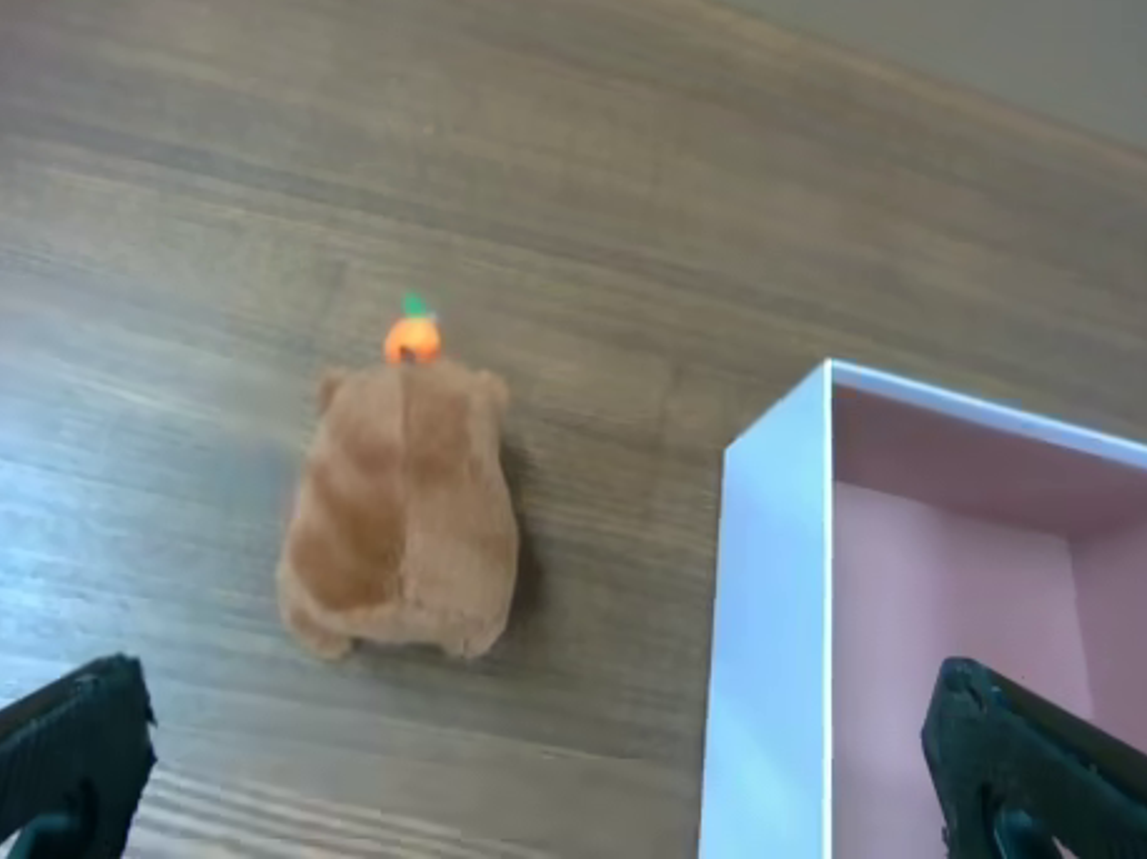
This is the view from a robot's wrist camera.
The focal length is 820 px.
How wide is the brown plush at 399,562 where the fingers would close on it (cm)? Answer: Looks like 6.9 cm.
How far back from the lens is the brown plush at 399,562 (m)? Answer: Roughly 0.248 m from the viewpoint.
